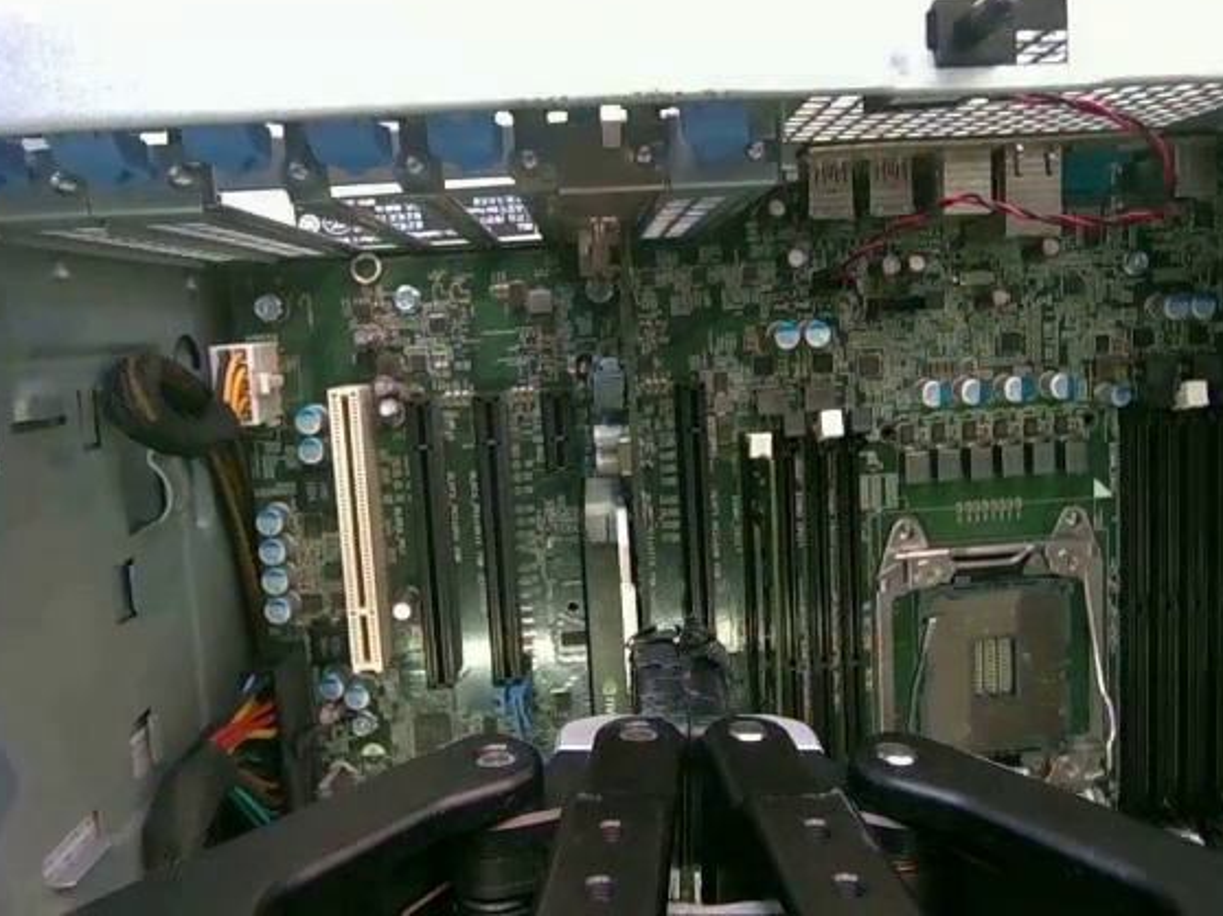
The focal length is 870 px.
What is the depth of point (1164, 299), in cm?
27.0
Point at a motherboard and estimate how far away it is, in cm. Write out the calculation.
Position in the image: (704, 483)
Opposite edges: (252, 467), (1135, 470)
Size in the image = √((1135 − 252)² + (470 − 467)²) = 883 px
True size ≈ 27.9 cm
Depth = focal length × true size / size in the image = 870 × 27.9 / 883 = 27.5 cm
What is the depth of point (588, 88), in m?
0.115
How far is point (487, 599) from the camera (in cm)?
27.0
